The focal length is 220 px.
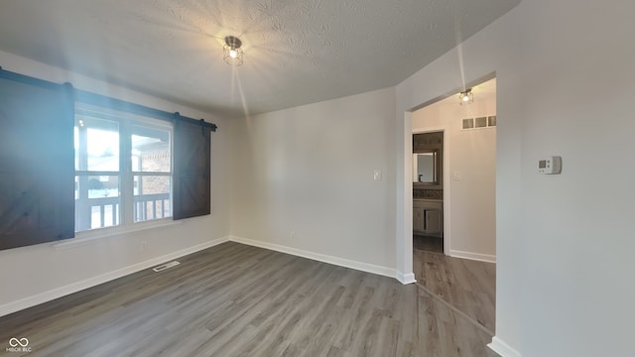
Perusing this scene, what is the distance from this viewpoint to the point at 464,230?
144 inches

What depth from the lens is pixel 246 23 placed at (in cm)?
171

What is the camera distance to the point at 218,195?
4387 mm

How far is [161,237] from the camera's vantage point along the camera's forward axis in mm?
3420

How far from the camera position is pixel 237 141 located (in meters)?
4.51

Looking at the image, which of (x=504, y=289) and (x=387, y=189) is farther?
(x=387, y=189)

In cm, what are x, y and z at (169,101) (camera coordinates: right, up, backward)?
(-232, 120, -348)

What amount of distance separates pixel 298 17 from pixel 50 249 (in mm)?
3418

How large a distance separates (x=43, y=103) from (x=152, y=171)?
4.27 ft

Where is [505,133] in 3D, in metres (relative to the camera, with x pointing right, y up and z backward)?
(1.39, 0.33, -1.65)

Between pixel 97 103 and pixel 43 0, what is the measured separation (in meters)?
1.52

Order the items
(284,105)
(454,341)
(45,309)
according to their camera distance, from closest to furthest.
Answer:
(454,341) < (45,309) < (284,105)

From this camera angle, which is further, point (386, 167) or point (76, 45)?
point (386, 167)

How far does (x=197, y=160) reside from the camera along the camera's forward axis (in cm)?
389

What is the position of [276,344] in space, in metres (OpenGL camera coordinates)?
(-0.33, -1.31, -1.76)

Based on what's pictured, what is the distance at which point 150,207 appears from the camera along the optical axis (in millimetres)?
3354

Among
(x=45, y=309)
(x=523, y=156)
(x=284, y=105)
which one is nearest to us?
(x=523, y=156)

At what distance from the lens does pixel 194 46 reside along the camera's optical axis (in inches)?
79.1

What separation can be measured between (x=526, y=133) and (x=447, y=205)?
8.37ft

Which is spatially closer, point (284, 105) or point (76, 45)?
point (76, 45)

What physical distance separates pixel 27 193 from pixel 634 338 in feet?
14.3

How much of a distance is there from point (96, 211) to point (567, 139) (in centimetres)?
442

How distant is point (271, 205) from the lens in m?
4.10
